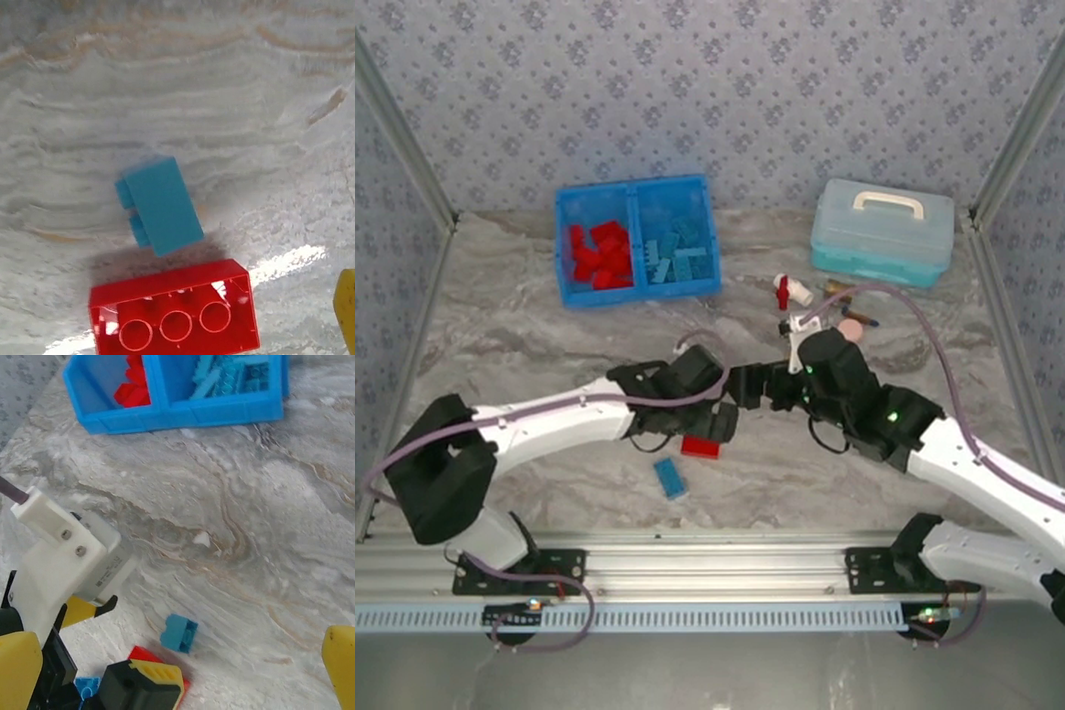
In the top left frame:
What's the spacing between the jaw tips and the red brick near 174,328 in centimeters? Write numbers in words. Six centimetres
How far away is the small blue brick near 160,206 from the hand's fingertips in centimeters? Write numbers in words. Four centimetres
